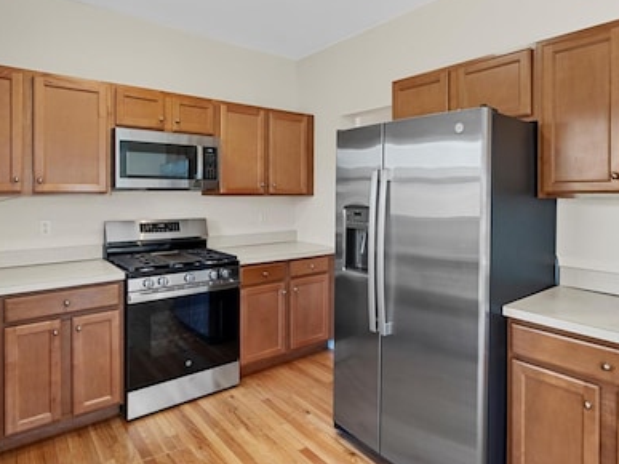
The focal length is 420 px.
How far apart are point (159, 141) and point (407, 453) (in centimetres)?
246

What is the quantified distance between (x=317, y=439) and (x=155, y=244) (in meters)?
1.80

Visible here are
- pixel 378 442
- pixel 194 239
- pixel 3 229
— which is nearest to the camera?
pixel 378 442

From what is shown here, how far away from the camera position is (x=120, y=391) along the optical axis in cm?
266

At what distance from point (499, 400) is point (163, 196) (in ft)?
8.93

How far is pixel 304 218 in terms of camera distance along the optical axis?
4.16m

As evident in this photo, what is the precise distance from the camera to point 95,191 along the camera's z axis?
9.07 feet

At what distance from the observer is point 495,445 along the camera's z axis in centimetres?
194

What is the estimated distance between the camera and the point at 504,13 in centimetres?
243

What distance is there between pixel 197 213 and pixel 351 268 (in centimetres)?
174

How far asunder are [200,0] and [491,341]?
2804 millimetres

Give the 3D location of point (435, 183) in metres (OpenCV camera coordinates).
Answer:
(0.58, -0.23, 1.93)

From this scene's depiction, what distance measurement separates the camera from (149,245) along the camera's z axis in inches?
128

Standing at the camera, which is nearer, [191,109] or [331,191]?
[191,109]

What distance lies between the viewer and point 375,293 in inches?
87.0

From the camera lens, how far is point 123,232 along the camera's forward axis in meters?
3.15

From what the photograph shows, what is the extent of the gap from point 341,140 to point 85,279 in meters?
1.69

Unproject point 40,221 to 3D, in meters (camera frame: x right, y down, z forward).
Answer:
(-1.84, -0.09, 2.88)

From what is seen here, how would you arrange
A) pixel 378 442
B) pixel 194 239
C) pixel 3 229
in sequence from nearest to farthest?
pixel 378 442 → pixel 3 229 → pixel 194 239

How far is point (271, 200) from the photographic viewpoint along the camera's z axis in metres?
4.08

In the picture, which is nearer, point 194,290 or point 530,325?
point 530,325

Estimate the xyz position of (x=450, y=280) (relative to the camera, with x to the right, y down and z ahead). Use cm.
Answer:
(63, 21, 192)

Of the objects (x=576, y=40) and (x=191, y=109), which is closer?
(x=576, y=40)
